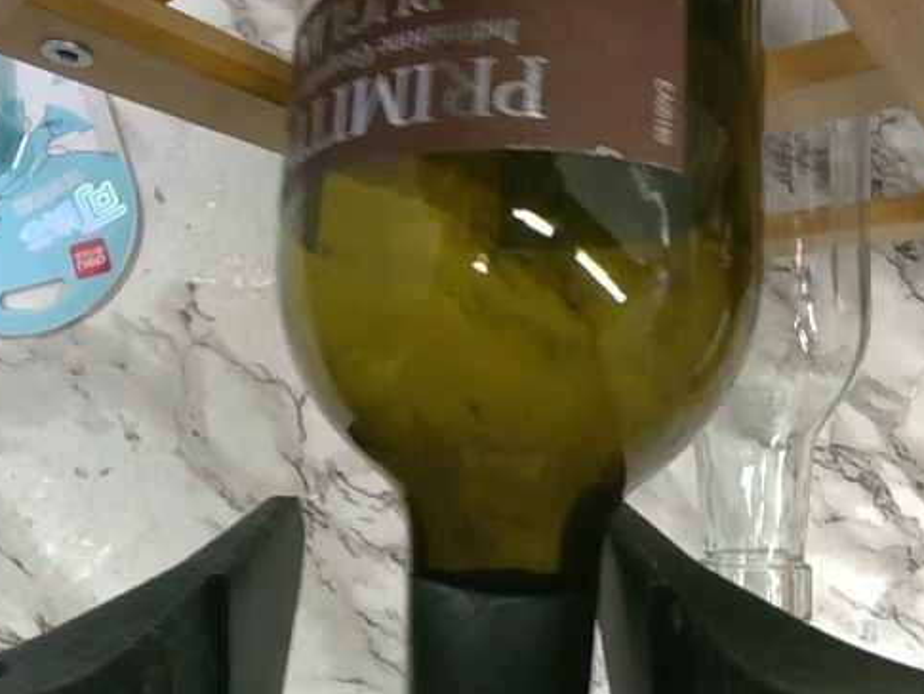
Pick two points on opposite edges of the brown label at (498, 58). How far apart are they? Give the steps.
Real size ~ 5.5 cm
Edges: (295, 61), (687, 57)
Size in pixels = sqrt((687 - 295)**2 + (61 - 57)**2) = 392 px
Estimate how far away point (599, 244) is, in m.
0.11
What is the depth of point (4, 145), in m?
0.27
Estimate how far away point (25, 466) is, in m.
0.27
